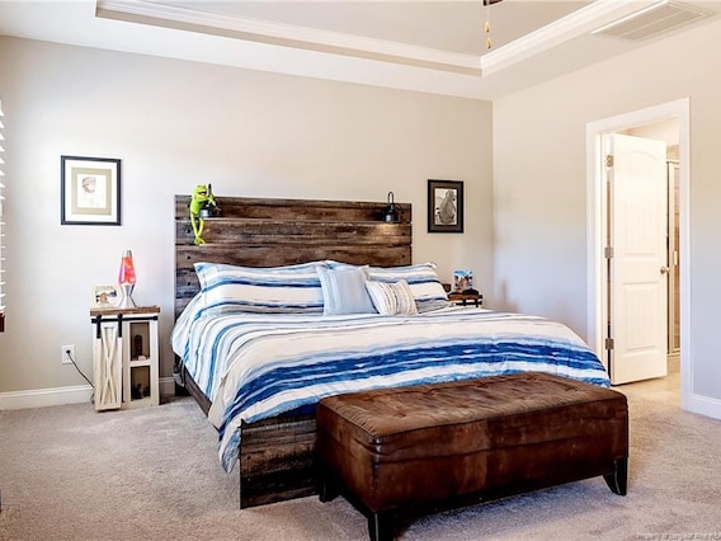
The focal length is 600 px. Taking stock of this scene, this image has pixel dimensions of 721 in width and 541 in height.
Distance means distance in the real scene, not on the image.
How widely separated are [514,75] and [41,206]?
147 inches

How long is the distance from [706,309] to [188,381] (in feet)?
11.1

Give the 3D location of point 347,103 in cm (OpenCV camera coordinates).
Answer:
(-11, -142, 506)

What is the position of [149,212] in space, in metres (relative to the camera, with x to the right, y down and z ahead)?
(-1.55, -0.43, 4.41)

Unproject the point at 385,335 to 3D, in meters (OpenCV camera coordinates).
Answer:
(0.12, 0.31, 2.87)

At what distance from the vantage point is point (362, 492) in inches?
84.1

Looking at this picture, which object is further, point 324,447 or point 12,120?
point 12,120

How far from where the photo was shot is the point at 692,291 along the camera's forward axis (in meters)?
3.90

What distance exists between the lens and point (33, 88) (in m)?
4.09

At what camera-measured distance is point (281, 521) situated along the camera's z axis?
7.71 ft

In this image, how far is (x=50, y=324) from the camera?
415cm

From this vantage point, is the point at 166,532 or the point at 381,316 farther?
the point at 381,316

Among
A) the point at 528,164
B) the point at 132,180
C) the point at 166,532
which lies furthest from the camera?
the point at 528,164

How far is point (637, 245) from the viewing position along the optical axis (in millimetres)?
4828

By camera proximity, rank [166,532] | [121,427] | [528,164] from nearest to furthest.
[166,532] → [121,427] → [528,164]

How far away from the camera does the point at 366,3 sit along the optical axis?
12.4 feet

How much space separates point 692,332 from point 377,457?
2.81 m

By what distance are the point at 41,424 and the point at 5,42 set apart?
252cm

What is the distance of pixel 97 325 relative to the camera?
393 cm

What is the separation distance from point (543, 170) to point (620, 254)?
0.98 meters

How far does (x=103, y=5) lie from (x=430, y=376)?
2978 millimetres

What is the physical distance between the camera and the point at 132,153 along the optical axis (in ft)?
14.3

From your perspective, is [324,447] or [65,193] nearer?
[324,447]
